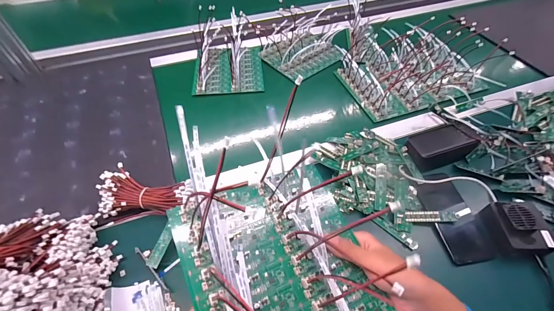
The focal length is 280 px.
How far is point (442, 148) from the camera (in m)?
0.499
